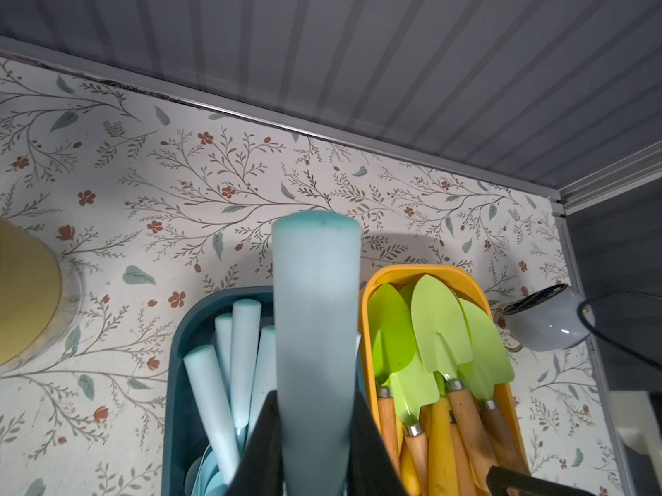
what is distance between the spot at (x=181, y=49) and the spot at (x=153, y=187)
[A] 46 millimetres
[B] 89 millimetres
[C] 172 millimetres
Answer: [C] 172 millimetres
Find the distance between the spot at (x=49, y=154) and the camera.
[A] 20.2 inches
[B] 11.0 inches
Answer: [B] 11.0 inches
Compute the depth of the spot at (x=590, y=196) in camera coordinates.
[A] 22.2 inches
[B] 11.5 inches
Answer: [A] 22.2 inches
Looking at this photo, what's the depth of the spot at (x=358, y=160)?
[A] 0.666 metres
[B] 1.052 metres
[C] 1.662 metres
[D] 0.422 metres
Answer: [D] 0.422 metres
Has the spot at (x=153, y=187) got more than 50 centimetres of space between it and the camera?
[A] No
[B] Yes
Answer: [A] No
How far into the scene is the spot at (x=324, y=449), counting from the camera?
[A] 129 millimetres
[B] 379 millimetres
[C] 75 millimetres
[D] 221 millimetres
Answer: [C] 75 millimetres
